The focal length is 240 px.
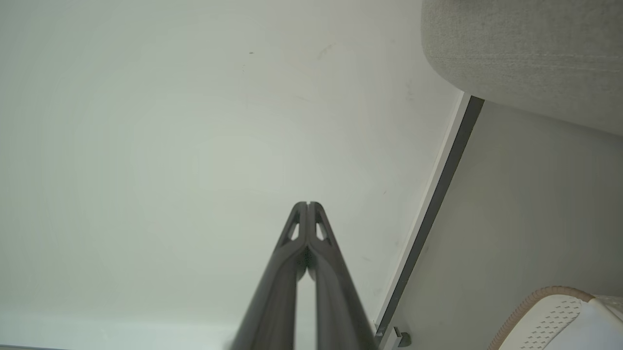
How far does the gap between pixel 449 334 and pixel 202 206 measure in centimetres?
82.2

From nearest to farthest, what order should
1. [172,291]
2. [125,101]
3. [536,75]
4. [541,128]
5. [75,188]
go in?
[536,75] → [541,128] → [125,101] → [75,188] → [172,291]

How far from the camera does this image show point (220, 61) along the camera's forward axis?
0.528 m

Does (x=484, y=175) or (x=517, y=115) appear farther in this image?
(x=484, y=175)

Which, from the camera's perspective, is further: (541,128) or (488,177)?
(488,177)

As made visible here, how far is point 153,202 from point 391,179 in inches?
27.62

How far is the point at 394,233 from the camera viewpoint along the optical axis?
801 millimetres

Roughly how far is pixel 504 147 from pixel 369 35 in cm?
40.8

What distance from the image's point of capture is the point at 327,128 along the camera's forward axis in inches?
24.25

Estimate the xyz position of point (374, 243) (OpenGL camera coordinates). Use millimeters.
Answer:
(226, -169, -815)

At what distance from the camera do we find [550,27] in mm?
149

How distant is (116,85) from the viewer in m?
0.537

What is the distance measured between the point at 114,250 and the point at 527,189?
1.154 meters

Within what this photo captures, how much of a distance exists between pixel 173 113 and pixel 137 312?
2.723ft

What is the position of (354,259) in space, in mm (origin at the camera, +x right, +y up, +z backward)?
(161, -232, -844)

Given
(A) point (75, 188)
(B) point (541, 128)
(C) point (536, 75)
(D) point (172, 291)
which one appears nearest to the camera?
(C) point (536, 75)

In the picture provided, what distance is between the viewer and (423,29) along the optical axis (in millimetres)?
313

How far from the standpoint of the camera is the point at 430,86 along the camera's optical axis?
0.581 m

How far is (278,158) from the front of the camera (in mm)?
648

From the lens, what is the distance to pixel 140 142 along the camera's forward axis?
1.986 feet

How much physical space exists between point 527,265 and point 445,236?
10.21 inches

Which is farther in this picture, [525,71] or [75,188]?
[75,188]

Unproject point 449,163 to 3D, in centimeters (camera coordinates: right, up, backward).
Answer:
(40.8, 9.0, -67.7)
